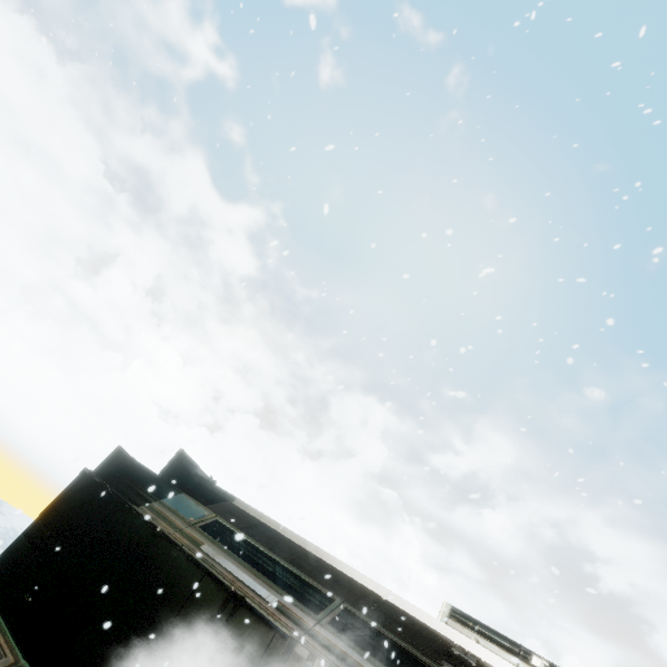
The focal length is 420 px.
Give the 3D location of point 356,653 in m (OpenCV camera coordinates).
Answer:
(0.31, 4.95, 6.58)

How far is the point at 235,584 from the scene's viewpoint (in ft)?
24.8

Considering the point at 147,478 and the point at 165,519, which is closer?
the point at 165,519

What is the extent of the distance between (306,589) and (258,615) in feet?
19.6

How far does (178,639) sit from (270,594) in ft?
5.30

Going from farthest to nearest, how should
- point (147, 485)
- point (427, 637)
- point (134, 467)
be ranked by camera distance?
point (134, 467), point (147, 485), point (427, 637)

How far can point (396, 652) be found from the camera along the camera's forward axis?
10.5 metres

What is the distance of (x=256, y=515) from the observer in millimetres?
11623

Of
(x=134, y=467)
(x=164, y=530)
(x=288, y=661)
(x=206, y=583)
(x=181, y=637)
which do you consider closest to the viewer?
(x=288, y=661)

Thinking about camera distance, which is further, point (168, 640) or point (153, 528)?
point (153, 528)

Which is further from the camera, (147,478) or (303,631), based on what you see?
(147,478)

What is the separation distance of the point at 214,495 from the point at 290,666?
21.1 ft

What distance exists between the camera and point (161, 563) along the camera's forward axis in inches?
312

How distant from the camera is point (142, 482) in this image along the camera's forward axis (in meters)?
10.6

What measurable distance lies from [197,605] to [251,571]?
1.13m

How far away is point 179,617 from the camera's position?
7102mm

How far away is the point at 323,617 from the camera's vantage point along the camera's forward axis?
23.6 feet

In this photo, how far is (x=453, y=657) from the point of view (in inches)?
307

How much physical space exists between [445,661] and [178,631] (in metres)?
4.70

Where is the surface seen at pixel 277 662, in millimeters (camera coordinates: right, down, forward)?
(-879, 4905, 6267)

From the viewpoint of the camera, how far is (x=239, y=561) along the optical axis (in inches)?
324

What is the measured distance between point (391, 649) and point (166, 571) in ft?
20.5

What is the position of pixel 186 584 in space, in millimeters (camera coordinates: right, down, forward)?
(-2713, 4573, 7486)
